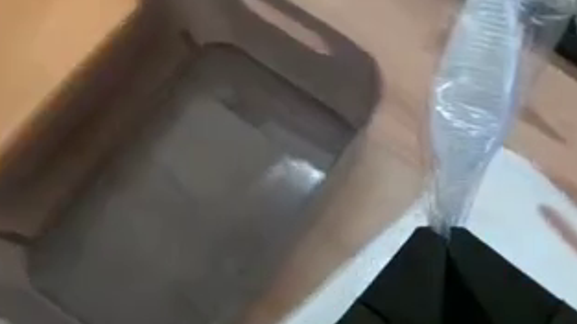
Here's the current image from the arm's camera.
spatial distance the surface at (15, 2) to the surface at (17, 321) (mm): 192
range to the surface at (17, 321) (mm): 345
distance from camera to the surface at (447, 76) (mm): 119
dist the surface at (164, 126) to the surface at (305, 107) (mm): 82
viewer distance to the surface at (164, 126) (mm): 366
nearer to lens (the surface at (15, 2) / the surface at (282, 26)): surface at (282, 26)
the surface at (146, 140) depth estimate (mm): 364
